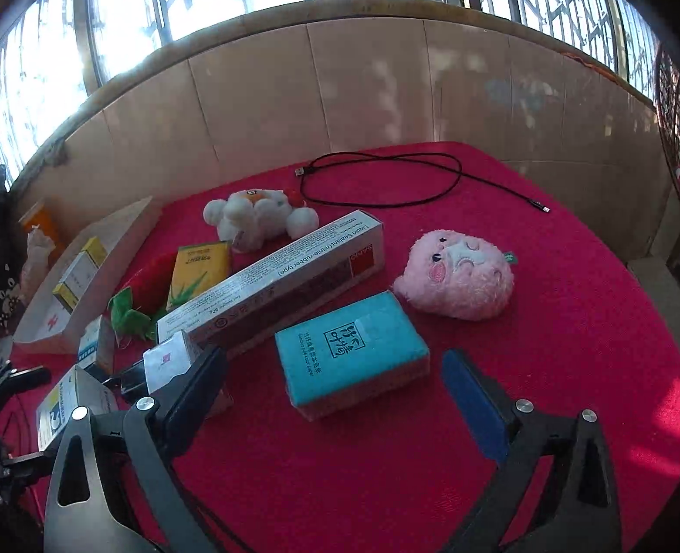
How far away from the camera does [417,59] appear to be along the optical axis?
33.4cm

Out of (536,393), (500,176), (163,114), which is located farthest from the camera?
(163,114)

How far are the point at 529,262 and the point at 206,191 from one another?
0.50m

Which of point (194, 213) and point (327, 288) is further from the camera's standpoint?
point (194, 213)

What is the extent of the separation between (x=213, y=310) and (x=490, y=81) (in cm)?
58.5

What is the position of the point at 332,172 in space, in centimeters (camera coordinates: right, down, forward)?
(-1.0, -15.3, 37.5)

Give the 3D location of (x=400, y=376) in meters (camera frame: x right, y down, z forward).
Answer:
(0.031, 0.052, 0.131)

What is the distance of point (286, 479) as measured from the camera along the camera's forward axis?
11.1cm

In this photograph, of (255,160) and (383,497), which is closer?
(383,497)

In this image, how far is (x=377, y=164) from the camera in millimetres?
373

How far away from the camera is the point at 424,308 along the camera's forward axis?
0.519 ft

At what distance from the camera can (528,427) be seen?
5.4cm

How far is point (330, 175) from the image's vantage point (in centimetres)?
36.6

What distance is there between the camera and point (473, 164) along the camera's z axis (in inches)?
13.20

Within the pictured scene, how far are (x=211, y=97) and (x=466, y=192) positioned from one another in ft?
1.35

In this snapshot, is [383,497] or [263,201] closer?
[383,497]

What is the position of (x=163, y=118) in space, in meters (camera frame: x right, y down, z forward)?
(-0.304, -0.274, 0.329)

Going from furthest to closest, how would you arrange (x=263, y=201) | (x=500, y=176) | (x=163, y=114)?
1. (x=163, y=114)
2. (x=500, y=176)
3. (x=263, y=201)

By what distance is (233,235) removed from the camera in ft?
0.73

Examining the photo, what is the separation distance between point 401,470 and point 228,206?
226mm

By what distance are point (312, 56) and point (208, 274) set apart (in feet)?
1.23

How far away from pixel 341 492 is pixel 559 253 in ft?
0.84

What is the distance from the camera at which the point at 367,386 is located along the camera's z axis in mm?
127
